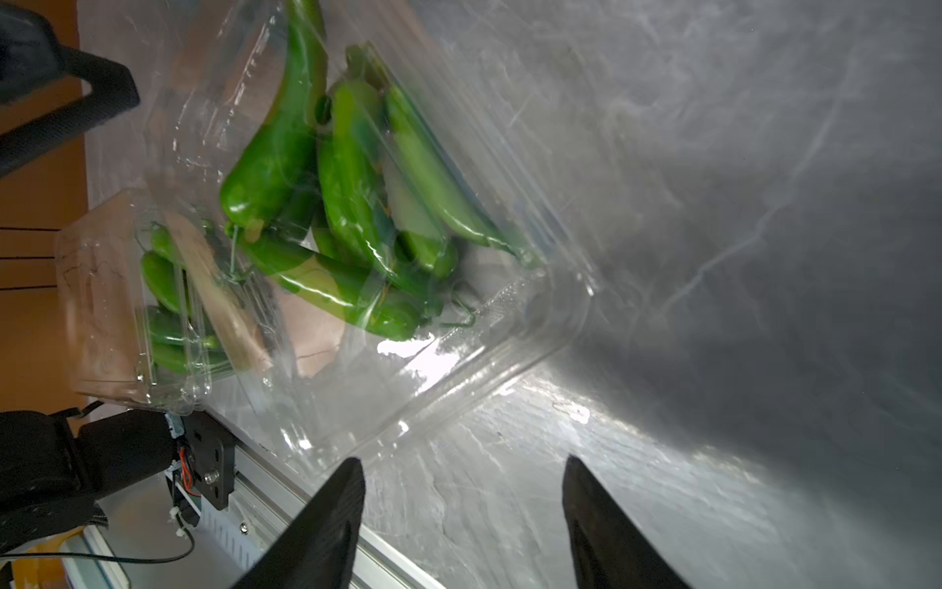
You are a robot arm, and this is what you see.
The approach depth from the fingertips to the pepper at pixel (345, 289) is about 7.5 cm.
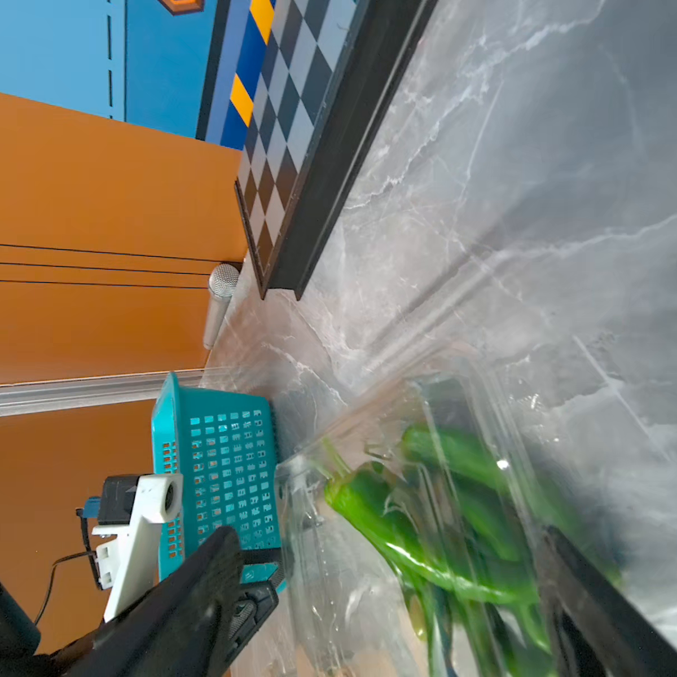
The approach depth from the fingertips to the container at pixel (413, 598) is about 6.7 cm.
